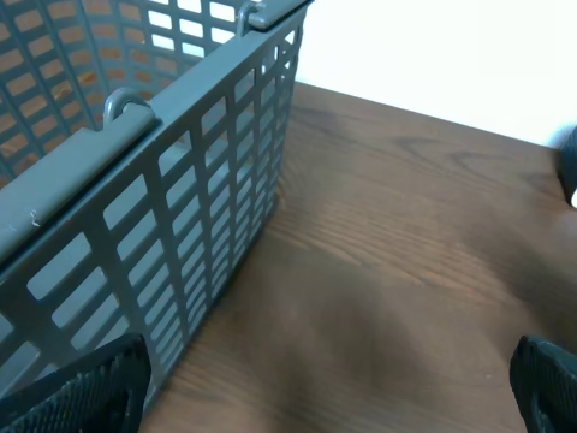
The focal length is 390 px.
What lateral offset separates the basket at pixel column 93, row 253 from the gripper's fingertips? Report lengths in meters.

0.091 m to the left, approximately.

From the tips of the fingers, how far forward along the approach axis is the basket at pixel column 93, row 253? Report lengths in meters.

Something like 0.058 m.

